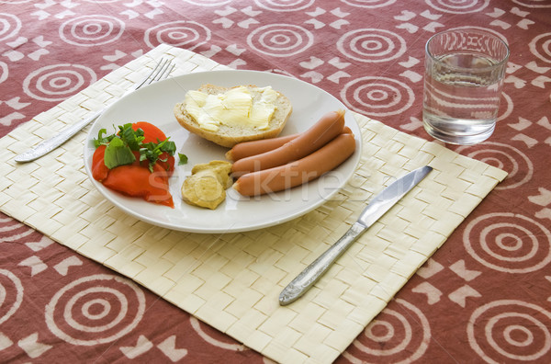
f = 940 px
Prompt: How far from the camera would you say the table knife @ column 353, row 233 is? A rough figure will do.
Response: approx. 0.82m

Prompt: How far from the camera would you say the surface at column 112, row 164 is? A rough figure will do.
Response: approx. 0.83m

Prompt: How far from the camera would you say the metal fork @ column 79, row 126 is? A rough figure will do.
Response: approx. 0.95m

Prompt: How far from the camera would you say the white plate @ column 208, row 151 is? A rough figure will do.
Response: approx. 0.91m

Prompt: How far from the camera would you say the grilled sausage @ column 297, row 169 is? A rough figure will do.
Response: approx. 0.84m

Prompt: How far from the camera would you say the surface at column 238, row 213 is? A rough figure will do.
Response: approx. 0.82m

